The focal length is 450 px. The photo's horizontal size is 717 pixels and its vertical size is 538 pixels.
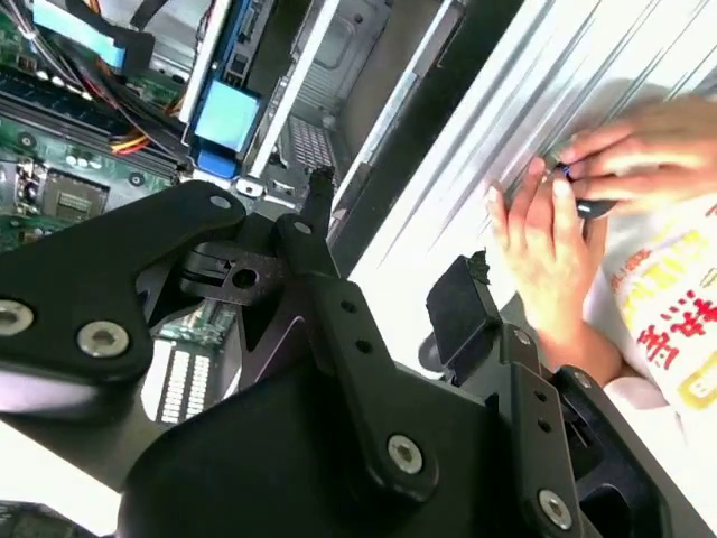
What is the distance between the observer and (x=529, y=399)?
88mm

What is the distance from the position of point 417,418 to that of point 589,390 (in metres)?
0.06

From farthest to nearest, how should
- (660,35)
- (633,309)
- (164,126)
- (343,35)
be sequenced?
(633,309), (660,35), (343,35), (164,126)

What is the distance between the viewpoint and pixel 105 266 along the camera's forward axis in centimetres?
7.2

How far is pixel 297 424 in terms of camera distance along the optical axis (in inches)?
2.66

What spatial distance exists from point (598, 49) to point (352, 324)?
1.290ft

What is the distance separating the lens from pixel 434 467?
2.53 inches

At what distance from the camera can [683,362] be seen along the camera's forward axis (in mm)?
475

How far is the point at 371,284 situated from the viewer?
0.47 metres

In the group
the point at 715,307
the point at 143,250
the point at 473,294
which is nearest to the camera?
the point at 143,250

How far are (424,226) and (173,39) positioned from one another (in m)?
0.27

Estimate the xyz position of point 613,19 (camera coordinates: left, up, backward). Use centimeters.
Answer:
(-20.4, 19.7, -34.9)

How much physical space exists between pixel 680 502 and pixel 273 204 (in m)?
0.19

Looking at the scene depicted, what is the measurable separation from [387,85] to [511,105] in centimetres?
16.5

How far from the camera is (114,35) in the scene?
0.15 m

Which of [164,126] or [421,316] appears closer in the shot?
[164,126]

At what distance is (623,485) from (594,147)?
1.141 feet

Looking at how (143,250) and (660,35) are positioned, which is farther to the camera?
(660,35)

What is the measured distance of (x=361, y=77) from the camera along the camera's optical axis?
1.077 feet

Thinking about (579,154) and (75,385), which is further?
(579,154)

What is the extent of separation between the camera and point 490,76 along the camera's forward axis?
361mm

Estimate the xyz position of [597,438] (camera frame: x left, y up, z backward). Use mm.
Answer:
(-54, -38, -98)

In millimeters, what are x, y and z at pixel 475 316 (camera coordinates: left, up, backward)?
(-33, -14, -125)
